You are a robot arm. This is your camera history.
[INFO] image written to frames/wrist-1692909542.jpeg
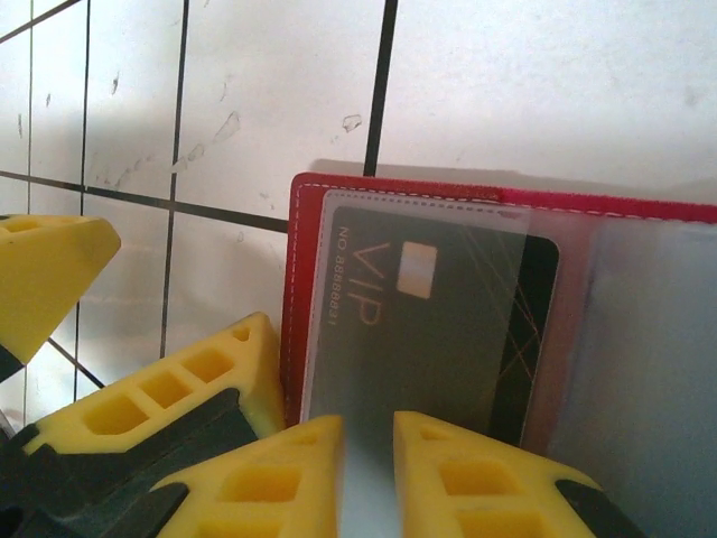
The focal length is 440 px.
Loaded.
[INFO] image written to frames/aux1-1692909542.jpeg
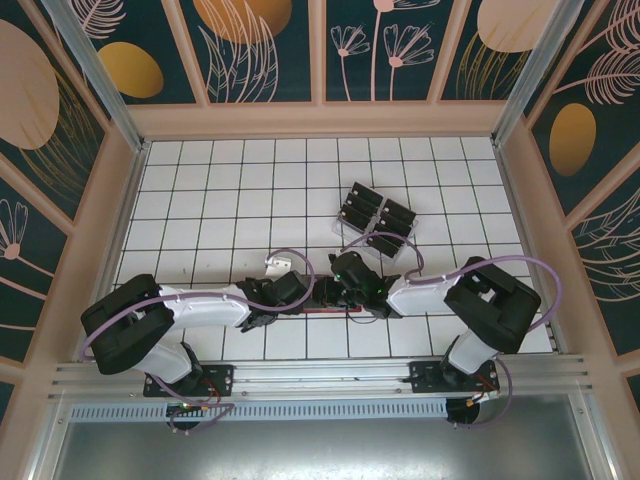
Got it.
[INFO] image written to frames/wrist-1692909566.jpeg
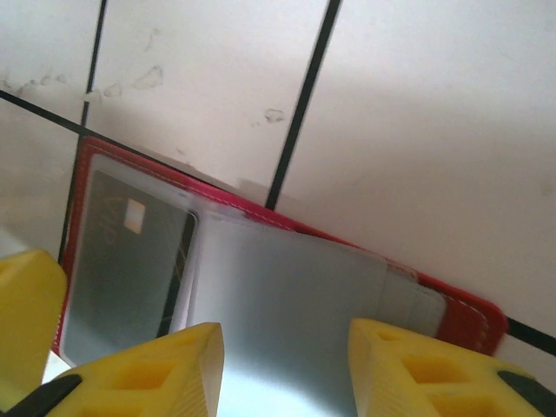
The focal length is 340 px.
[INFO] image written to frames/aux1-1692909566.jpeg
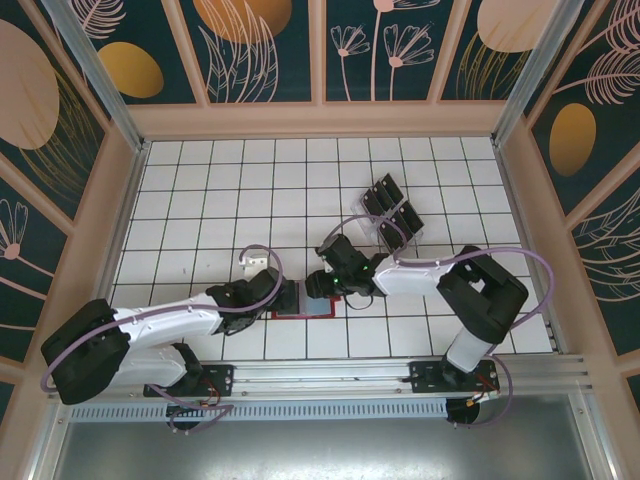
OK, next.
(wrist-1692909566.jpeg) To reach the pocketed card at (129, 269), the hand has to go left.
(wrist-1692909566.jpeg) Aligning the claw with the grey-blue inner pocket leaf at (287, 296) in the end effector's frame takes 1 millimetre right and 5 millimetres up.
